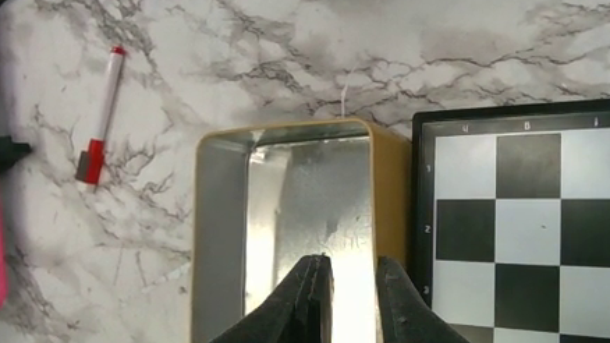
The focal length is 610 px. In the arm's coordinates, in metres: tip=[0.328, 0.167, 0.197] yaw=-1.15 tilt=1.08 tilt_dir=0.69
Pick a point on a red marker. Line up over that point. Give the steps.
Red marker: pixel (100, 113)
Going straight down, the gripper lands at: (517, 272)
Gap right in the image ≈ -0.312 m
Gap up in the image ≈ 0.122 m
Image right, in the arm's axes = (cos(yaw), sin(yaw)) = (cos(-1.15), sin(-1.15)) = (0.408, -0.913)
Image up, in the arm's axes = (-sin(yaw), cos(yaw)) = (0.913, 0.408)
Move = gap right · image right + gap up · image up = -0.312 · (0.408, -0.913) + 0.122 · (0.913, 0.408) = (-0.016, 0.335) m
Target = tip + move = (0.328, 0.167) + (-0.016, 0.335) = (0.312, 0.502) m
Length of the move = √((-0.016)² + 0.335²) = 0.335 m
Lined up already (within 0.02 m)? 0.335 ≥ 0.02, so no
